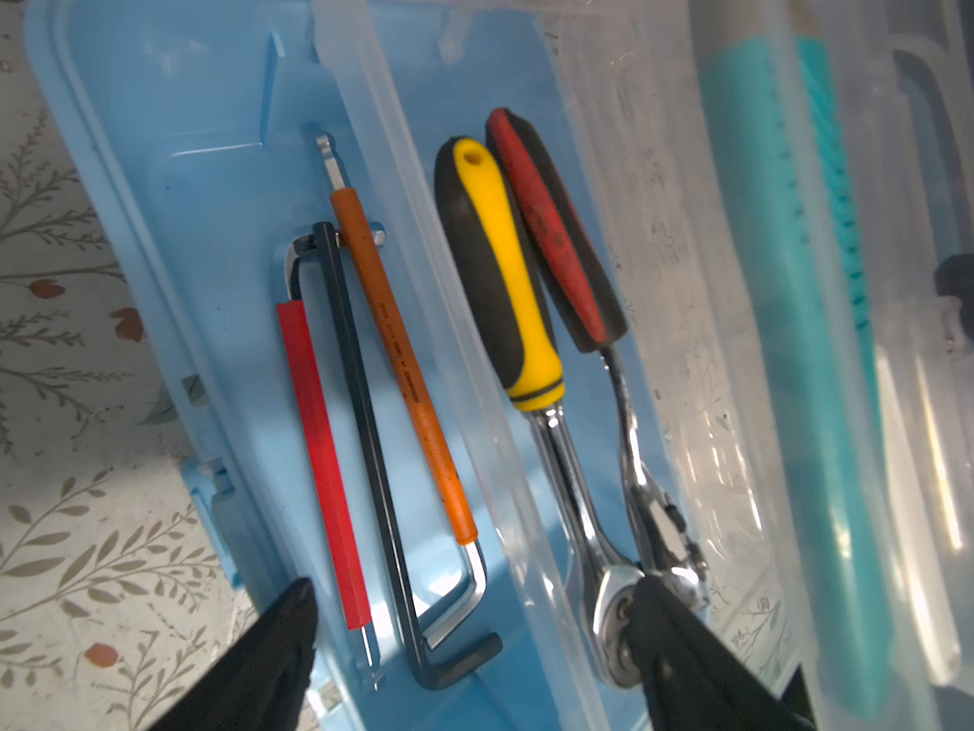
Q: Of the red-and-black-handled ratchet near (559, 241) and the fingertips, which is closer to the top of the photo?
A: The red-and-black-handled ratchet near (559, 241) is nearer the top of the photo than the fingertips.
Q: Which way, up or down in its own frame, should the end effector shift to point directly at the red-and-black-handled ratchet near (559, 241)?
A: The gripper should go up.
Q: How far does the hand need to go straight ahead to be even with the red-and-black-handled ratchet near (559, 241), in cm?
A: Approx. 4.8 cm.
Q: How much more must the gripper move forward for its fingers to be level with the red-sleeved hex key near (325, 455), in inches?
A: 2.9 in along the approach axis.
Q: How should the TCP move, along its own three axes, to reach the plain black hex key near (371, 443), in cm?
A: Move 4.3 cm to the left, 2.0 cm down and 8.4 cm forward.
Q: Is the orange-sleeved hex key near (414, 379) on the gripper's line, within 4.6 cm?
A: yes
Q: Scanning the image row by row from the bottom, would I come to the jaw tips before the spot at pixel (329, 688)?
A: No.
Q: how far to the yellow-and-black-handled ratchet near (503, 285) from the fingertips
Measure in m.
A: Estimated at 0.071 m.
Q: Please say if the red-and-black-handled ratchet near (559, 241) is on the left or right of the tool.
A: right
